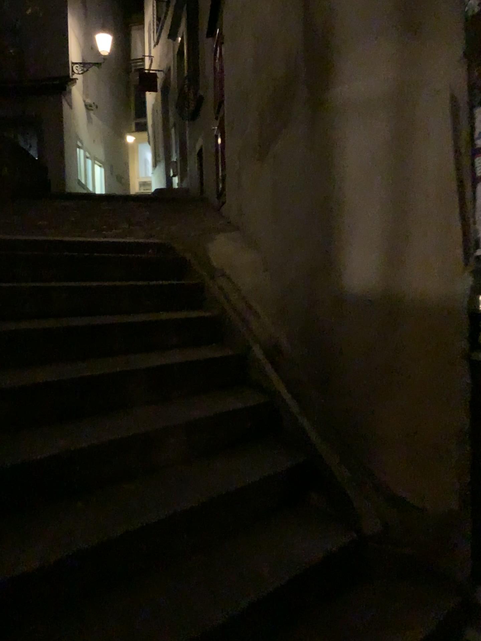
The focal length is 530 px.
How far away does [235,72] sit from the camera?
4.39m

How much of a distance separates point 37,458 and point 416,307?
1483 mm

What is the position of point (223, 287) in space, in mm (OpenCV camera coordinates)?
(-104, -162, 3371)

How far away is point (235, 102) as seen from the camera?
4.44 metres

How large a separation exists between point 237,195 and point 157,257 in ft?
3.79

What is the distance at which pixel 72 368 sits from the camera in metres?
2.33

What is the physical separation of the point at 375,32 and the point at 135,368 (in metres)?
1.79

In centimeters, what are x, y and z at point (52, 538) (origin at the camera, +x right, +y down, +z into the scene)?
(-56, 68, 160)

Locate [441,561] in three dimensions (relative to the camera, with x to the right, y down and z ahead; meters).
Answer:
(0.75, 0.93, 1.99)

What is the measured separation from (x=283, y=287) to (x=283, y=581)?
5.63 ft

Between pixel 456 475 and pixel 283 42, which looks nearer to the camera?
pixel 456 475

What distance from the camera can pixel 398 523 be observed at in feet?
6.77

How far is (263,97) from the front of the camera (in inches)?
139

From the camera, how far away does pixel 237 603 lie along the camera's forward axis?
5.13 feet

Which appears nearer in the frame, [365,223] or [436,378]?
[436,378]

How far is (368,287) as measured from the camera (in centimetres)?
216

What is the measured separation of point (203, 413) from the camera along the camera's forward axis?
2.33 m

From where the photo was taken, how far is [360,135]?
2.18 m

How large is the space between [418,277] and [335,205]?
467mm

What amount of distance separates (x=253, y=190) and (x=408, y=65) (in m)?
1.97

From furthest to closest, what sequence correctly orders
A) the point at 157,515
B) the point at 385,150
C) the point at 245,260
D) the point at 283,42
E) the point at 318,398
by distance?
the point at 245,260
the point at 283,42
the point at 318,398
the point at 385,150
the point at 157,515

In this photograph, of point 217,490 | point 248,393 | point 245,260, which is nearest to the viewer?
point 217,490
